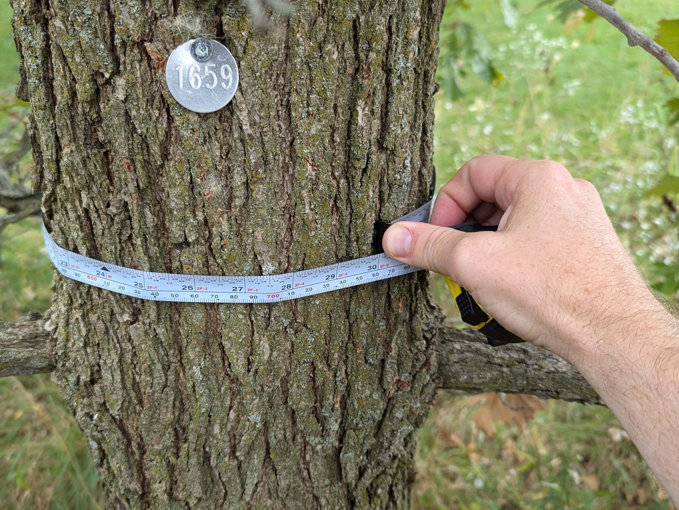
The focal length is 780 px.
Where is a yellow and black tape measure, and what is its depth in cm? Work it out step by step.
Position in the image: (473, 306)
Endpoints: (458, 225), (494, 346)
Size in the image = √((494 − 458)² + (346 − 225)²) = 126 px
Real size ≈ 7.4 cm
Depth = focal length × real size ÷ size in the image = 780 × 7.4 ÷ 126 = 45.8 cm
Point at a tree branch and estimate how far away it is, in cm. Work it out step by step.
Position in the image: (506, 370)
Endpoints: (437, 353), (596, 392)
Size in the image = √((596 − 437)² + (392 − 353)²) = 164 px
Real size ≈ 10.4 cm
Depth = focal length × real size ÷ size in the image = 780 × 10.4 ÷ 164 = 49.5 cm
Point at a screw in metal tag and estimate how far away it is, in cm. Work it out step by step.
Position in the image: (202, 75)
Endpoints: (186, 41), (219, 109)
Size in the image = √((219 − 186)² + (109 − 41)²) = 76 px
Real size ≈ 3.5 cm
Depth = focal length × real size ÷ size in the image = 780 × 3.5 ÷ 76 = 35.9 cm
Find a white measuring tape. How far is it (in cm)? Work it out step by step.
Position in the image: (230, 284)
Endpoints: (64, 275), (418, 269)
Size in the image = √((418 − 64)² + (275 − 269)²) = 354 px
Real size ≈ 19.0 cm
Depth = focal length × real size ÷ size in the image = 780 × 19.0 ÷ 354 = 41.9 cm
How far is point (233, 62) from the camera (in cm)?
36.4
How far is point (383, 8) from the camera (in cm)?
37.7
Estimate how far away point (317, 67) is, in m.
0.375
